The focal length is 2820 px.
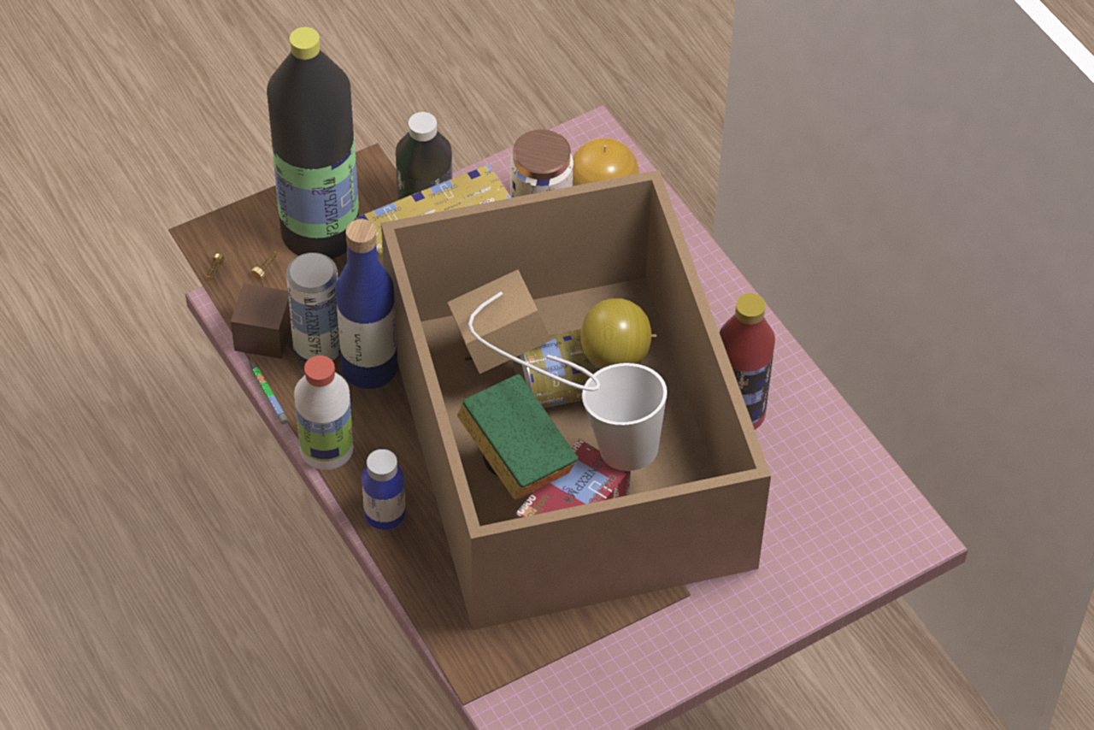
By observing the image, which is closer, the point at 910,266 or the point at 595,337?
the point at 595,337

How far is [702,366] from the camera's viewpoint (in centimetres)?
290.4

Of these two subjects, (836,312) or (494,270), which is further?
(836,312)

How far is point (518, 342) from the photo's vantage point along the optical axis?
2.93m

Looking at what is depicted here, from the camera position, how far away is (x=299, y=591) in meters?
3.57

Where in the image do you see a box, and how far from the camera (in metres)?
(499, 320), 2.917 metres

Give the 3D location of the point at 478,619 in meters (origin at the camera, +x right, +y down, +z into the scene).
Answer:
(-0.069, 0.254, 2.821)

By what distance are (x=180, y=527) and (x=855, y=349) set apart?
2.960 feet

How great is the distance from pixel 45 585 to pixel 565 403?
0.92 m

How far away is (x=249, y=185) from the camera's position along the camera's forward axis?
3.96 meters

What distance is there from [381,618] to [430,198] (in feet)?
2.32

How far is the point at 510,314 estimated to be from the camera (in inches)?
114.90

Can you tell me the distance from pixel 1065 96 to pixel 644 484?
1.947ft

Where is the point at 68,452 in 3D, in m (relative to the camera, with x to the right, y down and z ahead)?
(-0.625, 0.114, 3.689)

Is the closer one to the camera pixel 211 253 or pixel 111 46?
pixel 211 253

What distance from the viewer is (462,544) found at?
2.77 meters

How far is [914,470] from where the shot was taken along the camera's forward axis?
11.098 feet

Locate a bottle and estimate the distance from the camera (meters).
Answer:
(750, 353), 2.876 meters

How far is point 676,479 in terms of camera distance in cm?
294.3
